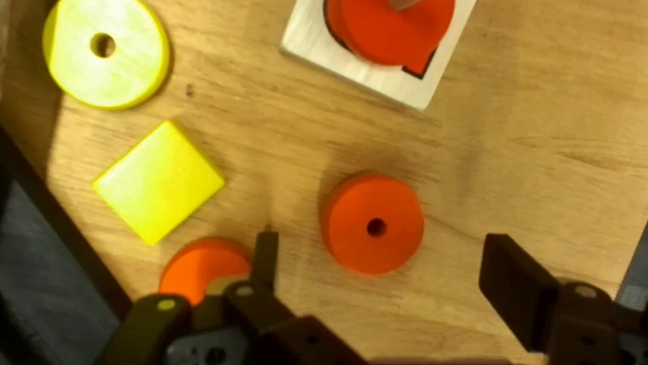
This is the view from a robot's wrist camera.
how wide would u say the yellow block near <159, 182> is Approx. 34 millimeters.
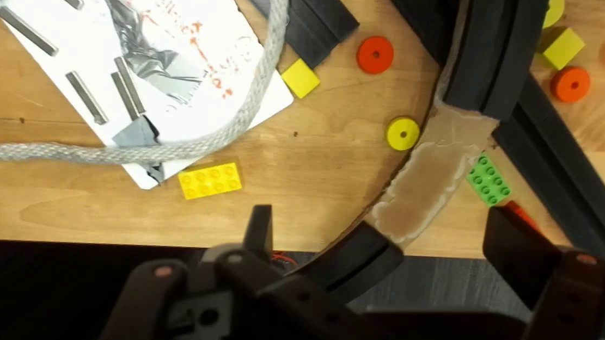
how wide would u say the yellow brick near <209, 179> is Approx. 33 millimeters.
